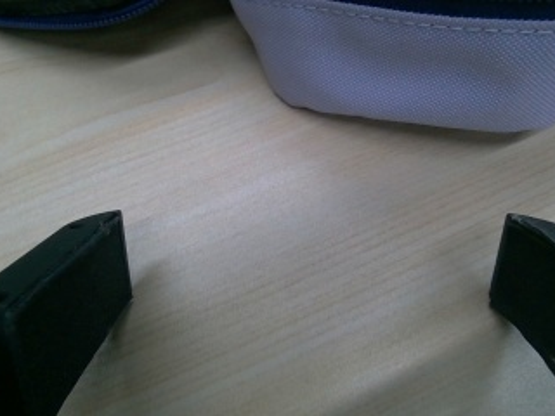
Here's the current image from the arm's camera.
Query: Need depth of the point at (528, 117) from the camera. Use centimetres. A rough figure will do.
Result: Looks like 10 cm.
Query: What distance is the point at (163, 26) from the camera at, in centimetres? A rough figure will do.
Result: Maybe 14 cm.
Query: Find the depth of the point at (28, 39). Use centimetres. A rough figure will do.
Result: The camera is 14 cm from the point at (28, 39).
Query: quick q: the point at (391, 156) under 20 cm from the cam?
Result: yes
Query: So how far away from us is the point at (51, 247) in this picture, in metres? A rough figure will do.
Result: 0.07 m or so.
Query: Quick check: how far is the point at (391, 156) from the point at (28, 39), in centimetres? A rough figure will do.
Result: 14 cm or so.
